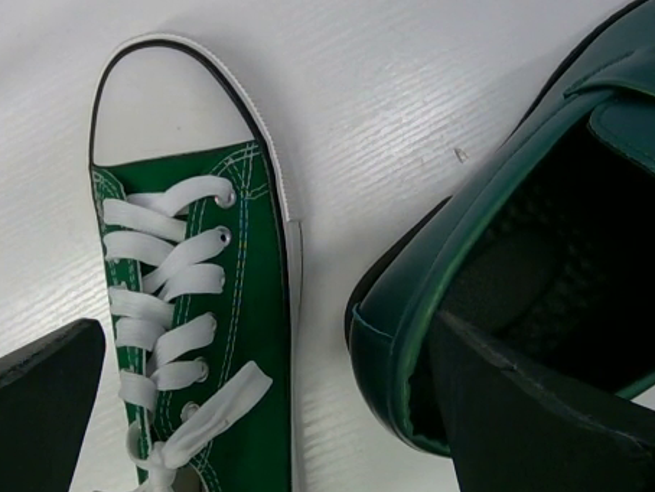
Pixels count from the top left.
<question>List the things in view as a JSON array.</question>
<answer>["canvas sneaker", "slip-on shoe", "gripper fingers", "pale surface"]</answer>
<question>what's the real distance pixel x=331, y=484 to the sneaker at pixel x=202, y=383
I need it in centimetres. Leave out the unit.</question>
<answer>10.0</answer>
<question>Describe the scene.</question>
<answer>Two shoes lie on a pale, textured surface, seen from above. On the left is a canvas lace-up with its toe pointing away, and on the right is a smooth slip-on shoe that is partly out of frame. Dark gripper fingers reach in from the lower left and lower right, the right one overlapping the slip-on's opening.</answer>
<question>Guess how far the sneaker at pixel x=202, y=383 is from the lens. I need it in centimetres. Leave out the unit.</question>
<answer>21.8</answer>
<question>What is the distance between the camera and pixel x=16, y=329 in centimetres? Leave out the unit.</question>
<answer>28.2</answer>
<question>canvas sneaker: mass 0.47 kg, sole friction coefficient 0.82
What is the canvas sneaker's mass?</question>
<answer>0.47 kg</answer>
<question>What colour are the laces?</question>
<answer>White</answer>
